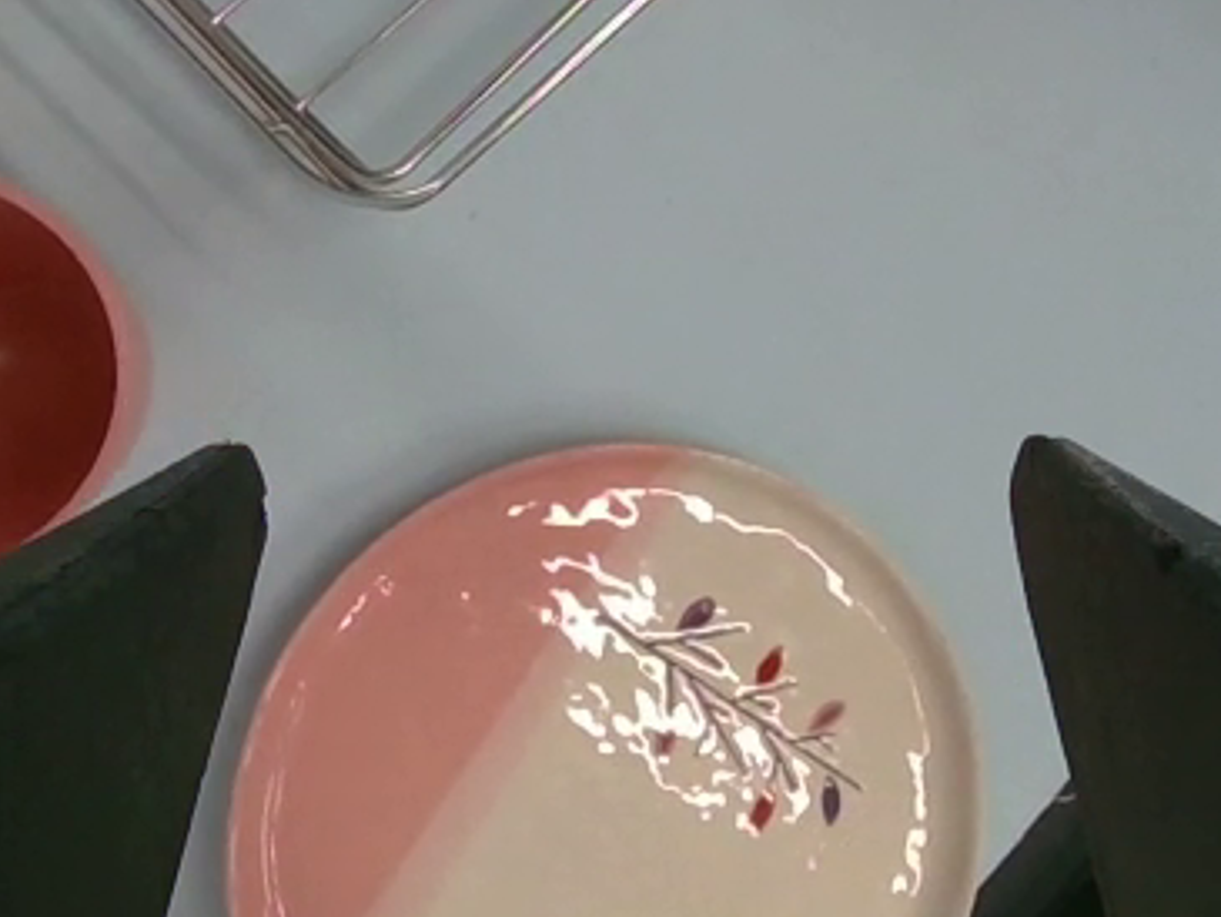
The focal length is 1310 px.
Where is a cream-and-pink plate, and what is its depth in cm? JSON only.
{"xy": [610, 804], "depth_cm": 35.6}
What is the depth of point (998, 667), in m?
0.391
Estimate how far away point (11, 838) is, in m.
0.093
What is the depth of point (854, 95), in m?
0.389
